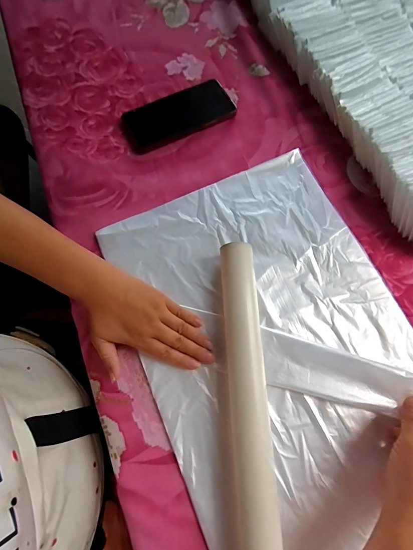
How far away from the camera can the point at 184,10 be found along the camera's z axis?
0.495 meters

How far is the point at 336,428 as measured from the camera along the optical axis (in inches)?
12.29

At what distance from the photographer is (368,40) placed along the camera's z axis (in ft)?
1.388

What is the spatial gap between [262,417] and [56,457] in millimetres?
221

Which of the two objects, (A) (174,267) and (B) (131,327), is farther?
(A) (174,267)

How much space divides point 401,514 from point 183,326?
0.252 meters

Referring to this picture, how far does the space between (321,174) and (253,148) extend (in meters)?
0.105

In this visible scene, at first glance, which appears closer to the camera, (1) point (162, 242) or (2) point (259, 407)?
(2) point (259, 407)

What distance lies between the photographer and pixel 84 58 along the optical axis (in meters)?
0.470

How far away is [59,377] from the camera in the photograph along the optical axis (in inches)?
14.34

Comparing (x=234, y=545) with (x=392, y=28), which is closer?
(x=234, y=545)

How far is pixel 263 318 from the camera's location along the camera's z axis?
34.8 cm

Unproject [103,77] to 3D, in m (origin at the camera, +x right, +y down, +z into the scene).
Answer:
(-0.164, -0.314, 0.460)

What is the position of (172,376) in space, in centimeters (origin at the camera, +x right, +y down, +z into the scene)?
(-3.9, 11.7, 33.0)

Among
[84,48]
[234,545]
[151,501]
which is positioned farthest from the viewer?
[84,48]

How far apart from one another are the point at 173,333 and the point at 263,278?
0.130m

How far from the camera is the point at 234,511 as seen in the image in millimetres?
280

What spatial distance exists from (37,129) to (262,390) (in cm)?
48.5

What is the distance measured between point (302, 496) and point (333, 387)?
0.113m

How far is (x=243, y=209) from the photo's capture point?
39.3 centimetres

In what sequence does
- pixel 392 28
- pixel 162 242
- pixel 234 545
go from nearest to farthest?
pixel 234 545
pixel 162 242
pixel 392 28

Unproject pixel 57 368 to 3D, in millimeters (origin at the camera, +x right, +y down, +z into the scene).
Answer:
(-195, 123, 378)

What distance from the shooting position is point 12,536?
7.53 inches
